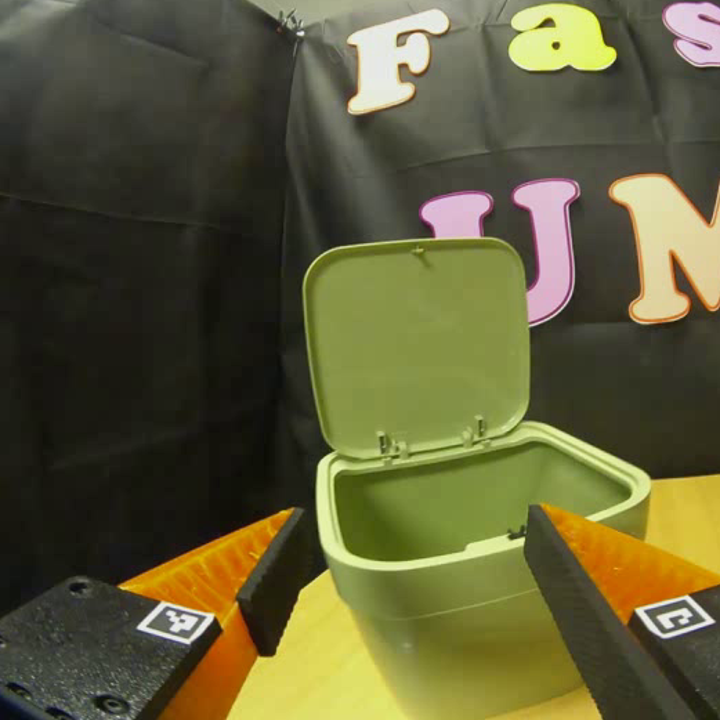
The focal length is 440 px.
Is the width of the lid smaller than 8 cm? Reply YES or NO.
NO
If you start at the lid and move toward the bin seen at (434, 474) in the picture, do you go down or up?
down
